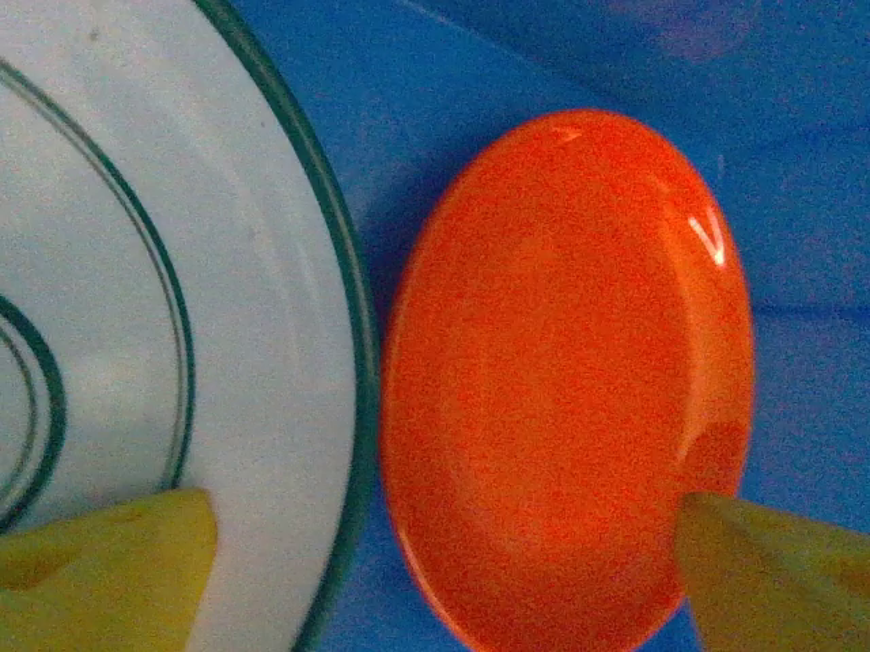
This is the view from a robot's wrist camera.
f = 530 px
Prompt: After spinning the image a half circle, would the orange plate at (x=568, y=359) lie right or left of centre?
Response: left

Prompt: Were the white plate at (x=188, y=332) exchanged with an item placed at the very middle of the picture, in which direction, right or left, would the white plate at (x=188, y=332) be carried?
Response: right

